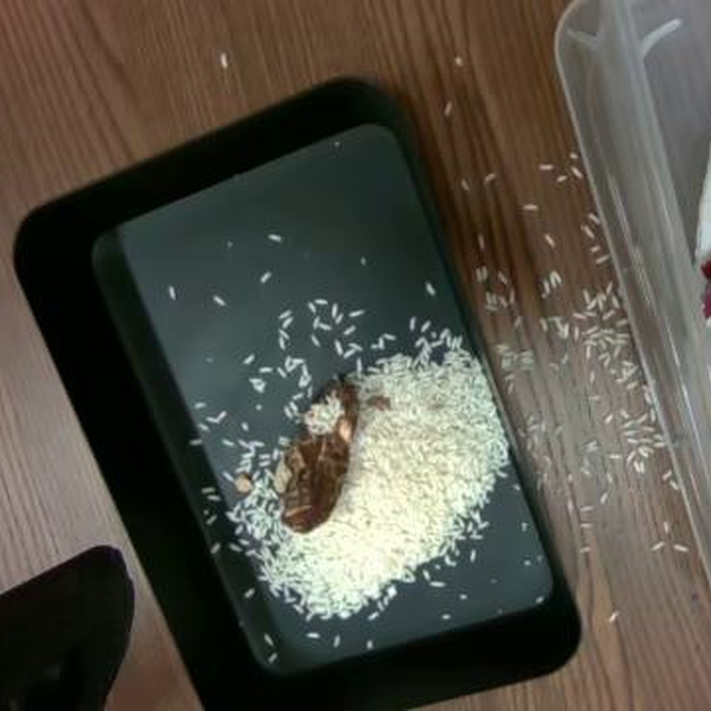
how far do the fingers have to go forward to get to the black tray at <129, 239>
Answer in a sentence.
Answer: The remaining forward travel before the fingers are even with the black tray at <129, 239> is 23.6 centimetres.
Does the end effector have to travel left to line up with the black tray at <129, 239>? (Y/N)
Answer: Y.
